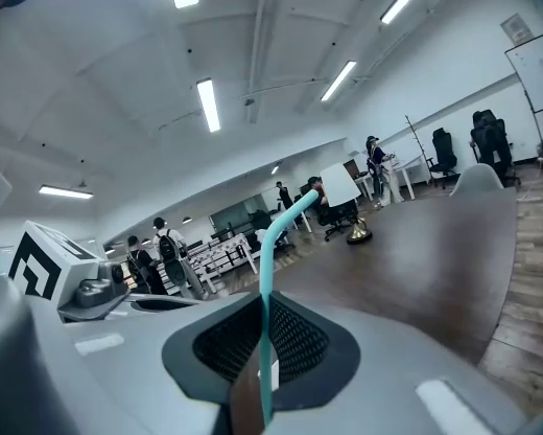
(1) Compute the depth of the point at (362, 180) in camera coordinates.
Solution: Roughly 13.3 feet from the viewpoint.
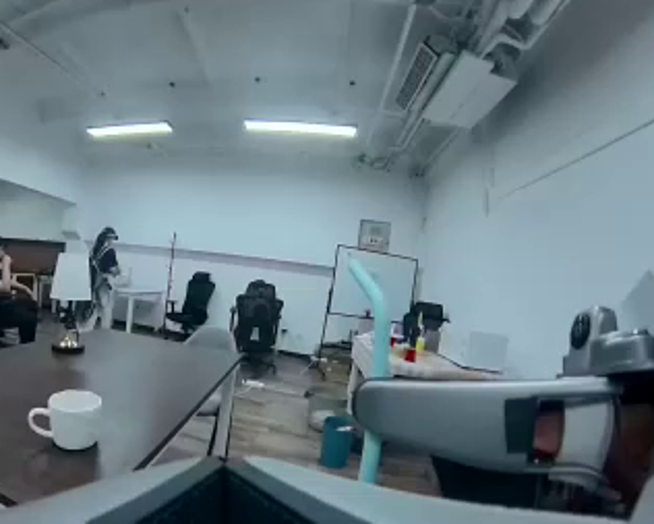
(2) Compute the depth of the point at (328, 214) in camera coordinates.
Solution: Roughly 14.9 feet from the viewpoint.
